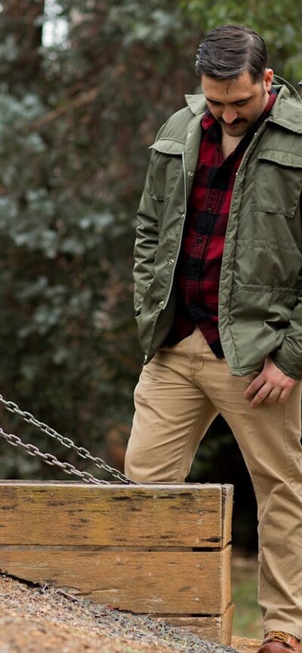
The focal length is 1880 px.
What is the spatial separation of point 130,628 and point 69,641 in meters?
0.88

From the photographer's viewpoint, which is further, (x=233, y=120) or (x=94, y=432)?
(x=94, y=432)

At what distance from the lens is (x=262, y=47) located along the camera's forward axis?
6297 mm

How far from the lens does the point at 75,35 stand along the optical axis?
15.5m

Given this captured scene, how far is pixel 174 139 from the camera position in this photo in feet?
22.2

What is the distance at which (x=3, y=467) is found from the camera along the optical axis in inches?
597

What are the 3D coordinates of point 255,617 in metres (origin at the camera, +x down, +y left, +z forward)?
(2.18, -0.78, 14.12)

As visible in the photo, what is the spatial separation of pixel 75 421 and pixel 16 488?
933cm

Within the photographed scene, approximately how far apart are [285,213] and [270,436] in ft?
2.67

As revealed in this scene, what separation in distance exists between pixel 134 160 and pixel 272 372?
9.06 metres

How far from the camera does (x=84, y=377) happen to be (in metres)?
15.3

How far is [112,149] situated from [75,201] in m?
1.05

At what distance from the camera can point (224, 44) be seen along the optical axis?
20.4 feet

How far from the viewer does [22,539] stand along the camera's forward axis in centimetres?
641

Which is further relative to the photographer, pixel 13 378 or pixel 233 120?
pixel 13 378

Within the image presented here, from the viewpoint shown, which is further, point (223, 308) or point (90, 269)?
point (90, 269)

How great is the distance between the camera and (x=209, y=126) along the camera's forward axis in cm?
665

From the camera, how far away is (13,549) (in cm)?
642

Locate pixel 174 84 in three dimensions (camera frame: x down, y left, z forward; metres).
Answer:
(-1.95, -0.19, 15.19)

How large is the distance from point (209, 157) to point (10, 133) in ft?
25.9

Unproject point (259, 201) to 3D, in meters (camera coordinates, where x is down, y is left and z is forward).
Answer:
(-0.42, -0.37, 6.36)
